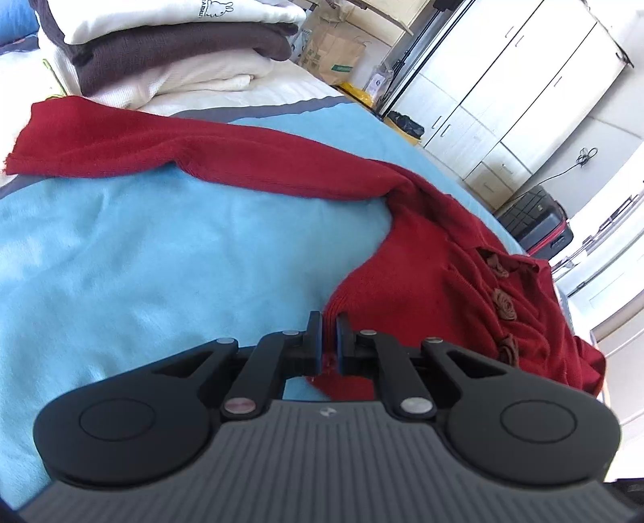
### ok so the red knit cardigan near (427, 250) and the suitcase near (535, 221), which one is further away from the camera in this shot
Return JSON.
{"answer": "suitcase"}

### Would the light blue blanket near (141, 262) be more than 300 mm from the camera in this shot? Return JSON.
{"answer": false}

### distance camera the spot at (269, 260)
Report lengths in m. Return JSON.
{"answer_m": 0.214}

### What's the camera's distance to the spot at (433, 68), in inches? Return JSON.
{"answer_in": 56.4}

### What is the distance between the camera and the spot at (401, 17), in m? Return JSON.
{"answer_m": 1.361}

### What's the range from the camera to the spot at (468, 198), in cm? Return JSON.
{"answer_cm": 56.6}

